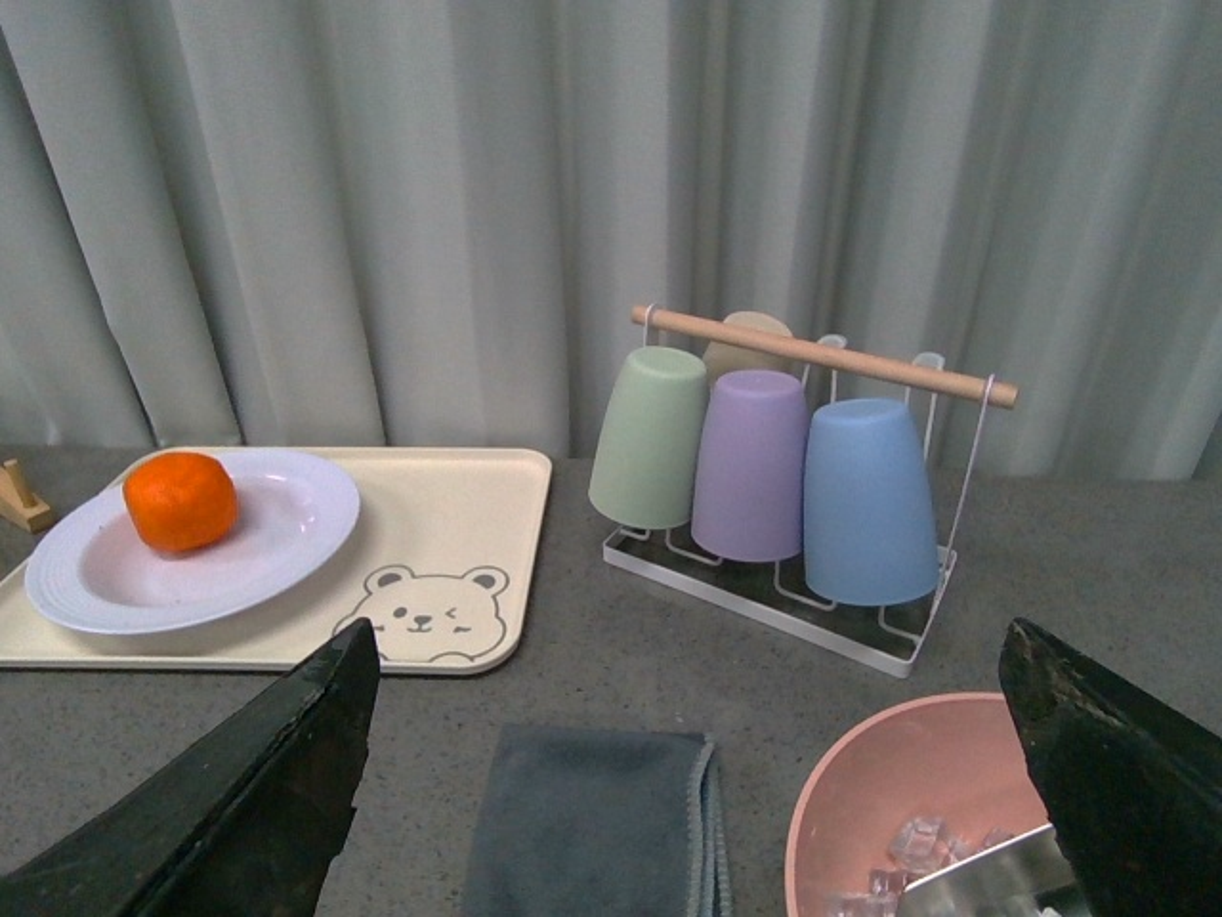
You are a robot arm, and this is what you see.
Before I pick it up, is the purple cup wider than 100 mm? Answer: No
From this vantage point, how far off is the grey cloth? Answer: 376 mm
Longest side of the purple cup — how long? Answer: 119 mm
